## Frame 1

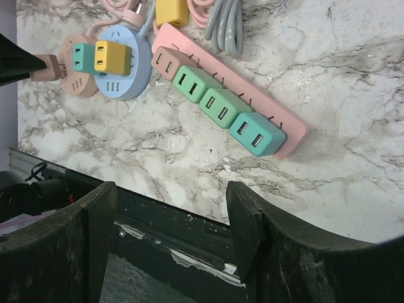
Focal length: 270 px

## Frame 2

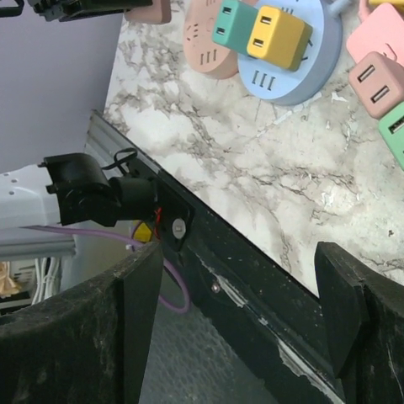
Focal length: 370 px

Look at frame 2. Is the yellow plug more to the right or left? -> right
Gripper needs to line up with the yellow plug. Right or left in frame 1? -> left
